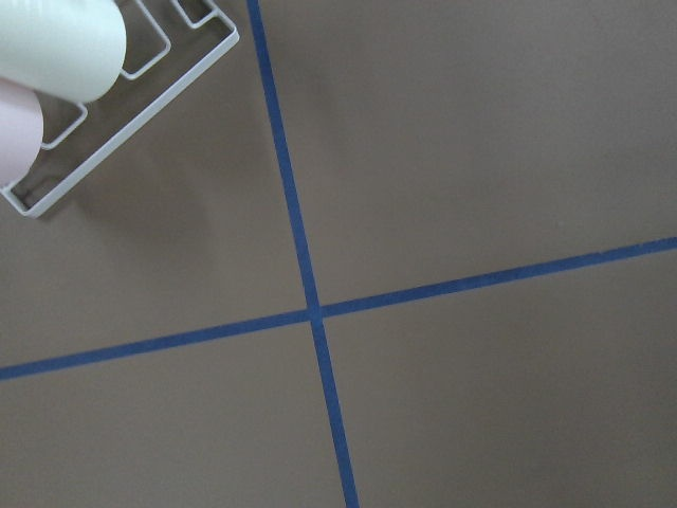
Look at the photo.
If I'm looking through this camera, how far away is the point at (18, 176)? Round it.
The depth is 31 centimetres.
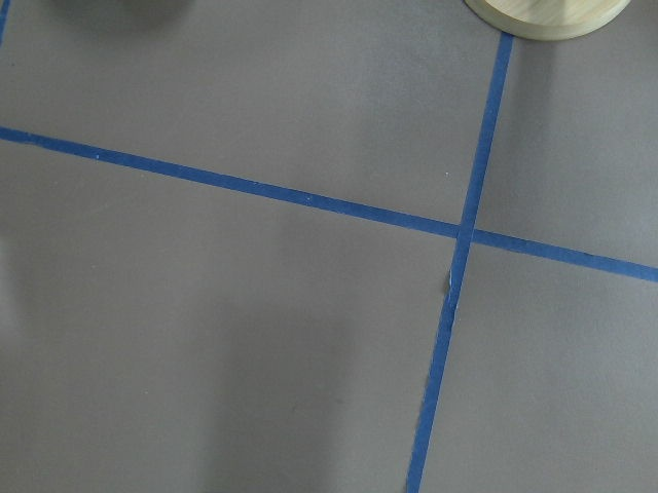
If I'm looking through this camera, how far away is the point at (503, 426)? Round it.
The depth is 33 centimetres.
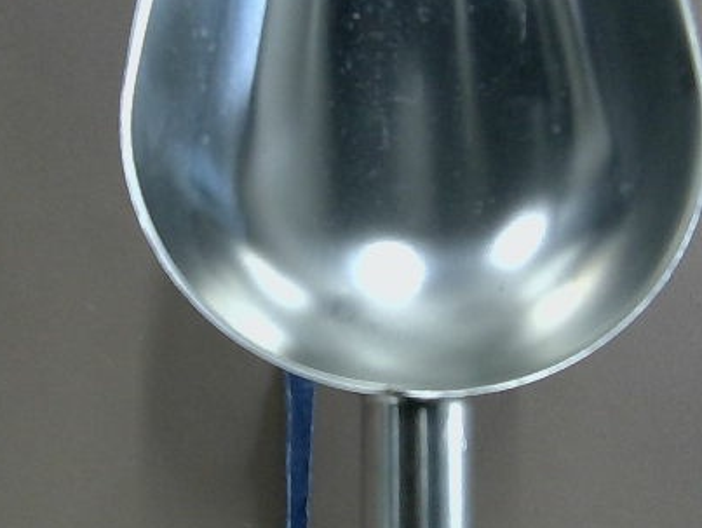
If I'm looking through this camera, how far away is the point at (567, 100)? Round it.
The depth is 15 centimetres.
